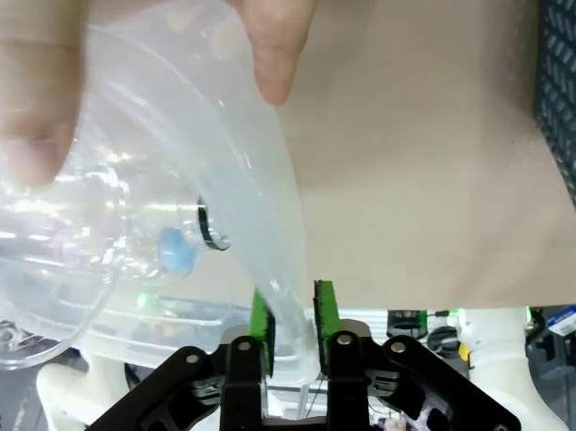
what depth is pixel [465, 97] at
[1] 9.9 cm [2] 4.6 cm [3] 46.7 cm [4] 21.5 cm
[4] 21.5 cm
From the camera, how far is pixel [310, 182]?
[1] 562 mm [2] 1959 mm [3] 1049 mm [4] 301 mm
[4] 301 mm
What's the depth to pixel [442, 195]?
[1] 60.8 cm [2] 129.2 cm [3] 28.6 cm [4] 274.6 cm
[3] 28.6 cm
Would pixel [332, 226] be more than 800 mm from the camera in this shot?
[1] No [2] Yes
[1] No
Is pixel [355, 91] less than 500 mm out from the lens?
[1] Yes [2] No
[1] Yes
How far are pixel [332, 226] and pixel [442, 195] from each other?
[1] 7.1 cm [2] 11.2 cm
[2] 11.2 cm
